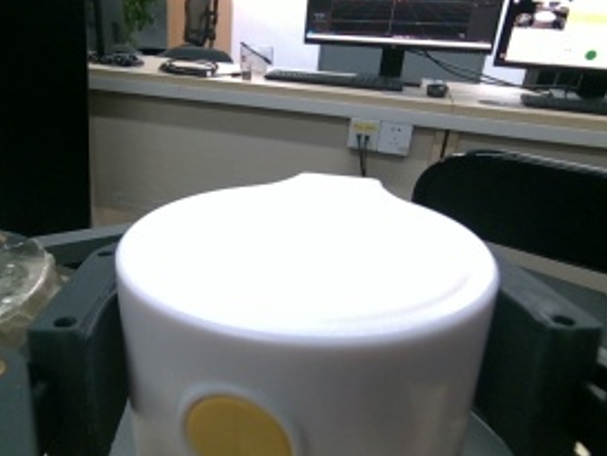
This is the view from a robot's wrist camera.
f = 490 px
- Camera-to-white canister at (307,352) range?
- It's about 6.0cm away.
- Would you say pixel (223,41) sits under 600cm away from the camera? Return a boolean.
- True
- Figure out the depth difference between pixel (176,176) and the closer pixel (356,348)
- My estimate is 155.9cm.
- By how much does the camera's distance to pixel (196,96) exceed its distance to pixel (259,199)?
- Roughly 140.7cm.
